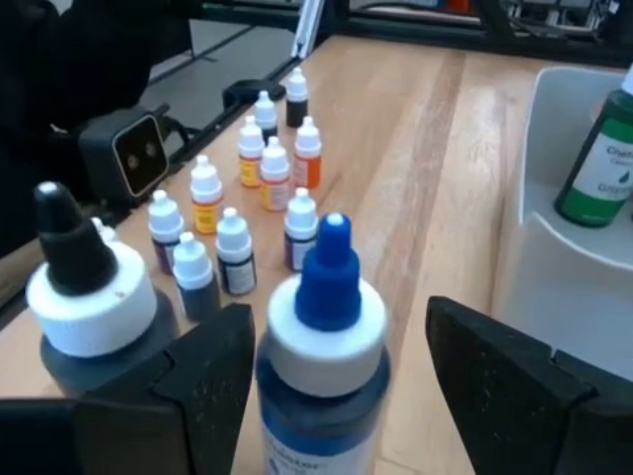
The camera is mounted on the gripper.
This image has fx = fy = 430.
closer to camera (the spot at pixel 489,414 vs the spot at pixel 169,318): spot at pixel 489,414
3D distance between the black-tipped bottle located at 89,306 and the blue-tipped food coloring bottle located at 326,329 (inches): 2
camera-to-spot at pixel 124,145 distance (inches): 10
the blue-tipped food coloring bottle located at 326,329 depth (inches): 4
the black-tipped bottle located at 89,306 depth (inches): 4
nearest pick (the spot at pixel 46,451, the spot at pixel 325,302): spot at pixel 46,451
